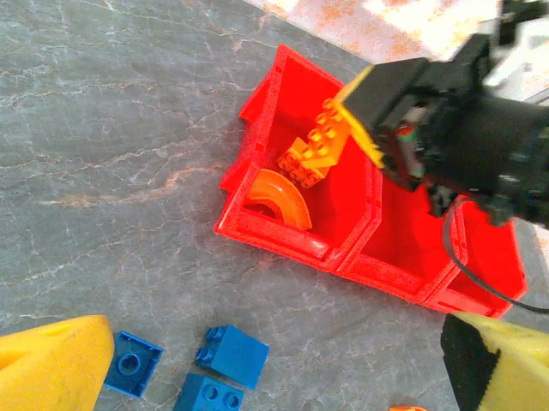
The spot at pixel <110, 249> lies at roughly 25 cm from the camera.
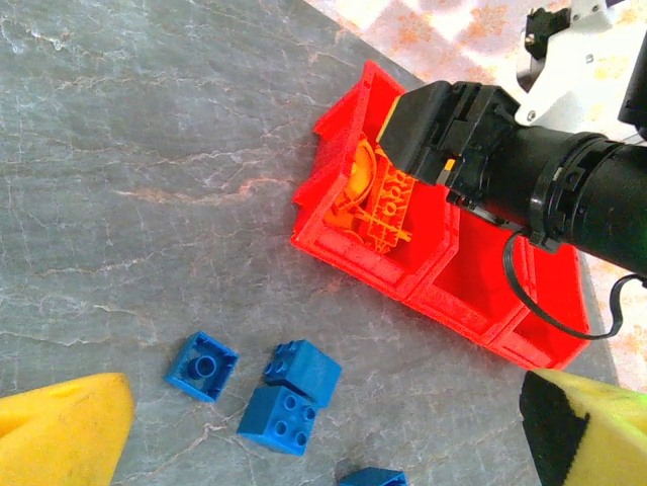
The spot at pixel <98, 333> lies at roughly 24 cm from the camera.
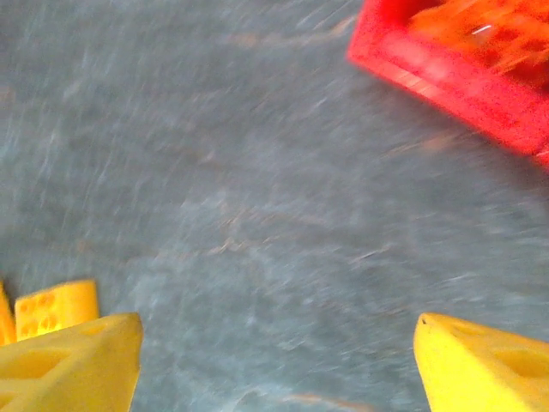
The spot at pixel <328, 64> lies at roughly 24 cm from the camera.
